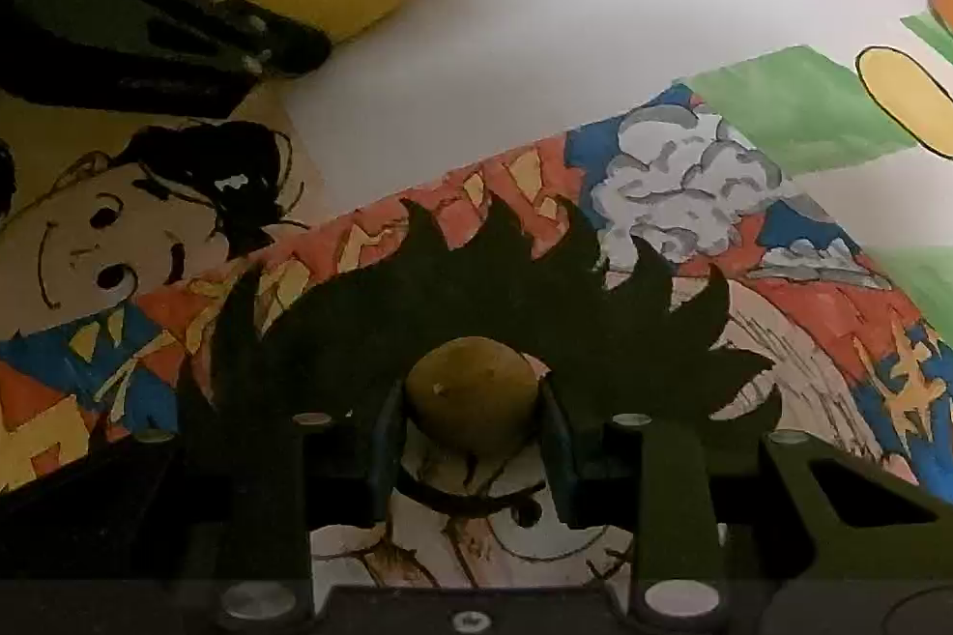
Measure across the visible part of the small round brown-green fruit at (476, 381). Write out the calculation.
Real span ≈ 2.3 cm
Endpoints: (450, 449), (493, 340)
Span in the image = √((493 − 450)² + (449 − 340)²) = 117 px
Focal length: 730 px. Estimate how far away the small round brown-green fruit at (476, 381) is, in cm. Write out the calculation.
Distance from the camera = focal length × real span ÷ span in the image = 730 × 2.3 ÷ 117 = 14.4 cm
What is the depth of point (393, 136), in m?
0.236
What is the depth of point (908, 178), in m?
0.210
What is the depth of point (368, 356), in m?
0.181
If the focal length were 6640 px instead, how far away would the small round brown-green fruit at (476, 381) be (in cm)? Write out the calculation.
Distance from the camera = focal length × real span ÷ span in the image = 6640 × 2.3 ÷ 117 = 130.5 cm
